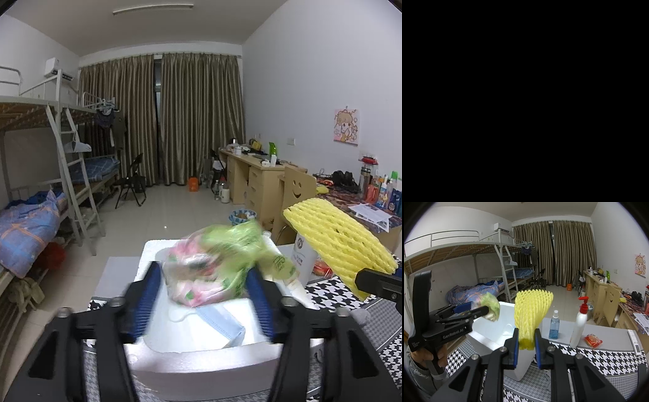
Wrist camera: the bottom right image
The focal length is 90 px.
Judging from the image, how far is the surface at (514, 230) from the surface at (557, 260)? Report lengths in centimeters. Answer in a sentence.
The distance of the surface at (514, 230) from the surface at (557, 260) is about 235 cm.
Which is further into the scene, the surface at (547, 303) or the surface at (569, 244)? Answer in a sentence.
Of the pair the surface at (547, 303) and the surface at (569, 244), the one farther out is the surface at (569, 244).
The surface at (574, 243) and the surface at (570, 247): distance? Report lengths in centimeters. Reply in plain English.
Straight-line distance, the surface at (574, 243) to the surface at (570, 247): 22 cm.
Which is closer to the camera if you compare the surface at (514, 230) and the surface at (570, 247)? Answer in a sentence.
Of the surface at (514, 230) and the surface at (570, 247), the one in front from the camera's view is the surface at (570, 247).
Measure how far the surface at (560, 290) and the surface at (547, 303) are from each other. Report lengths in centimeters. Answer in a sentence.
Taking depth into account, the surface at (560, 290) and the surface at (547, 303) are 317 cm apart.
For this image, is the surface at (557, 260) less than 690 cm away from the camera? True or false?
True
